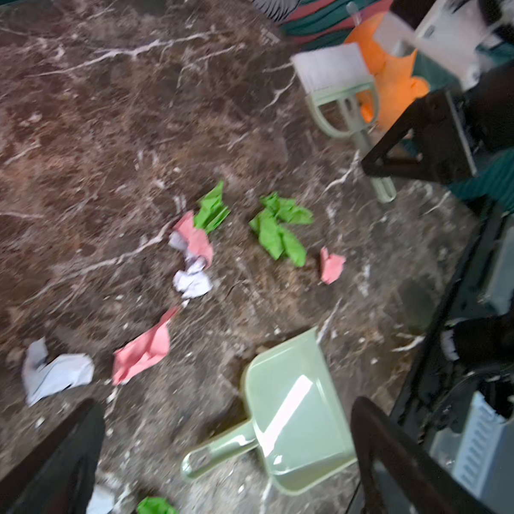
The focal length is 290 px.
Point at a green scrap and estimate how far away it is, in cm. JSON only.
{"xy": [213, 211], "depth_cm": 35.4}
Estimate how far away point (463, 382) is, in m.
0.367
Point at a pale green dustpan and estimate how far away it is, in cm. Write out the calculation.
Location: (297, 427)
Edges: (181, 471), (337, 396)
Apparent span = sqrt((337 - 181)^2 + (471 - 396)^2) = 173 px
Actual span ≈ 18.3 cm
Depth = focal length * actual span / apparent span = 290 * 18.3 / 173 = 30.7 cm
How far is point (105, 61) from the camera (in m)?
0.407
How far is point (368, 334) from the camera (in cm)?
36.9
